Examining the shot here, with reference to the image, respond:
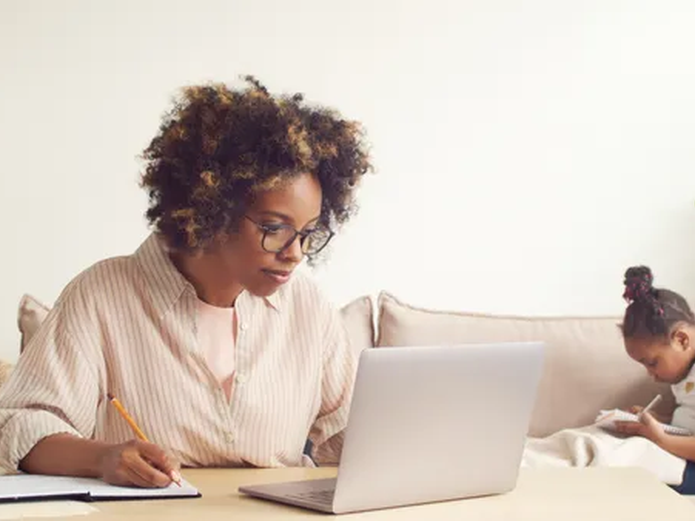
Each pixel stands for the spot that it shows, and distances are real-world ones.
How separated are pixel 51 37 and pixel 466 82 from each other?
1.27 meters

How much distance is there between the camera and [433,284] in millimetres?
3503

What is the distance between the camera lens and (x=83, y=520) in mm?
1251

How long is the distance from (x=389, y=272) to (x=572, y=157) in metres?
0.67

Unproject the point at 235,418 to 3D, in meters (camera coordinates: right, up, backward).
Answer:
(-0.17, -0.23, -1.67)

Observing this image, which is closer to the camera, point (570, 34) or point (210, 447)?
point (210, 447)

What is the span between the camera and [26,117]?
3.42 m

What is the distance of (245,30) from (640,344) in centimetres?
153

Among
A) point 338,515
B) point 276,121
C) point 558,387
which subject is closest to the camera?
point 338,515

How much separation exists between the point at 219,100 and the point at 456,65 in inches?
77.5

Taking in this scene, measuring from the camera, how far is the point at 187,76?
136 inches

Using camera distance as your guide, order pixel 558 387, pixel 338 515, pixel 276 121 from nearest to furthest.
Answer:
pixel 338 515, pixel 276 121, pixel 558 387

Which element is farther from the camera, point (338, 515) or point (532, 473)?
point (532, 473)

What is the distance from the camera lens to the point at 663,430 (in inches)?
107

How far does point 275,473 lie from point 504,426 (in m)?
0.34

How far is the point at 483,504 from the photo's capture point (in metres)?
1.43

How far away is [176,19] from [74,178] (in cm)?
57

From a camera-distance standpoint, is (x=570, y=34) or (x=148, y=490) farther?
(x=570, y=34)

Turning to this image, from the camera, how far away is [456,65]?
137 inches

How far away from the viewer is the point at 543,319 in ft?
10.2

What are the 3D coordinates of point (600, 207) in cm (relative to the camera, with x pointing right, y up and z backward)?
(79, 17, -351)

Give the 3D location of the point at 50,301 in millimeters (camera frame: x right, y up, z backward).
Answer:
(-897, -123, -3393)

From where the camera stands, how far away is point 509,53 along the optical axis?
349cm
